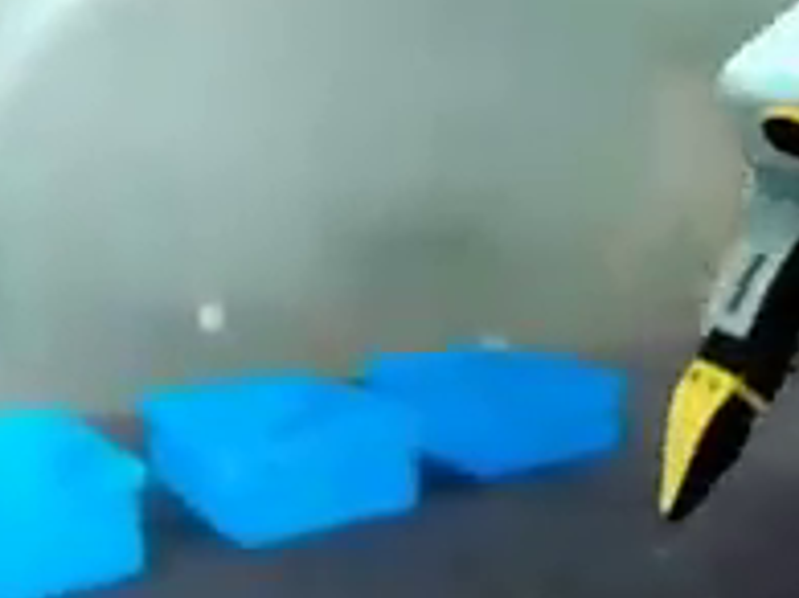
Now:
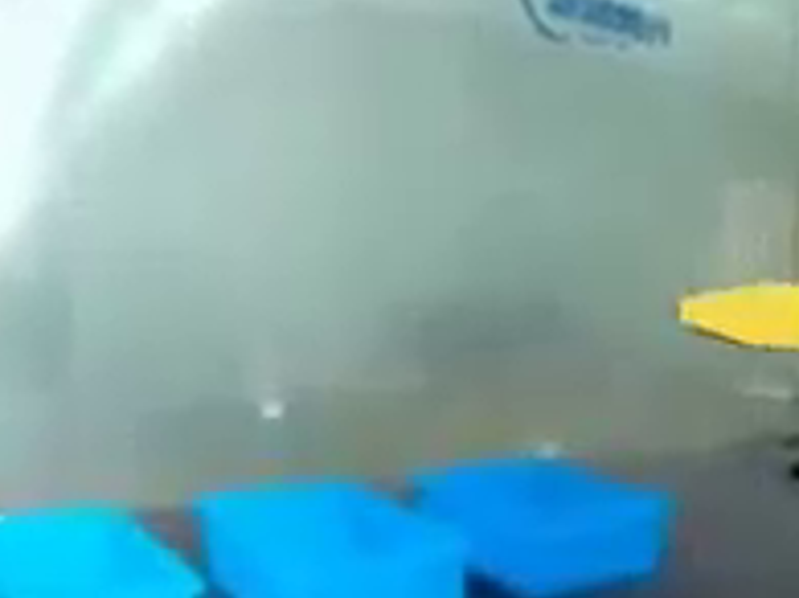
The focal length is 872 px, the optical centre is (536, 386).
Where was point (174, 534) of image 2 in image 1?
[115, 428]
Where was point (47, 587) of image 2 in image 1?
out of view
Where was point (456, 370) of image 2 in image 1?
[399, 266]
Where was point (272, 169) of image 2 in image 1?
[206, 67]
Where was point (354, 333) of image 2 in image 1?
[294, 231]
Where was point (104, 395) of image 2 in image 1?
[41, 306]
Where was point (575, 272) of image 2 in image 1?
[517, 165]
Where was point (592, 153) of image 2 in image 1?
[531, 46]
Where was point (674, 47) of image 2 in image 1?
out of view
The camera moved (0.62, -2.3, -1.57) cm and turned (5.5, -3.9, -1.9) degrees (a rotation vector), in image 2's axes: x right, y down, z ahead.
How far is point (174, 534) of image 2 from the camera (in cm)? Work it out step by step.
In image 1: (115, 428)
Lens distortion: too large to triangulate
Depth by eye ~ 62.2 cm
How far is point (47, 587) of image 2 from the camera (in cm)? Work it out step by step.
In image 1: out of view, so can't triangulate
Depth by eye ~ 45.1 cm
